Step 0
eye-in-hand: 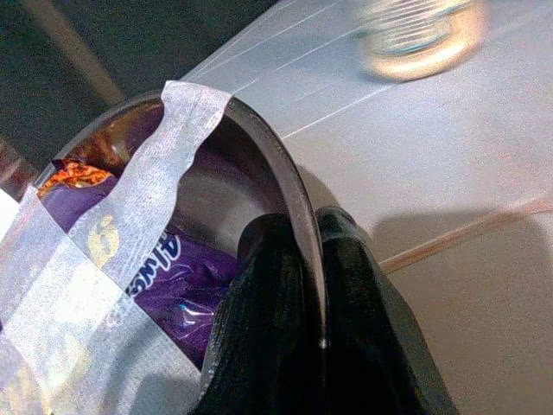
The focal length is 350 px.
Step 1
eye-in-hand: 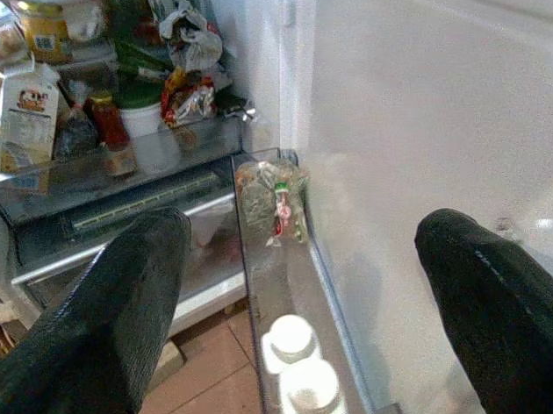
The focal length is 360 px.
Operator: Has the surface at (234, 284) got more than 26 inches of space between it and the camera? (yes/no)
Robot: Yes.
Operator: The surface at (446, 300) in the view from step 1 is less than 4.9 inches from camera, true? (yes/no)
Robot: Yes.
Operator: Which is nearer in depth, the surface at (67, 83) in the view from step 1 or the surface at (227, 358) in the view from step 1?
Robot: The surface at (67, 83) in the view from step 1 is nearer the lens.
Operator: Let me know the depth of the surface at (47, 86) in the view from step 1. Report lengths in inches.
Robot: That's 21.2 inches.
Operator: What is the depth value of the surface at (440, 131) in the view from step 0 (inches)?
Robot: 5.9 inches or so.
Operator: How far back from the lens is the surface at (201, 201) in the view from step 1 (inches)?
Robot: Around 27.3 inches.
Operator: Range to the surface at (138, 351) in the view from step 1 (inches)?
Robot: Roughly 2.7 inches from the viewpoint.
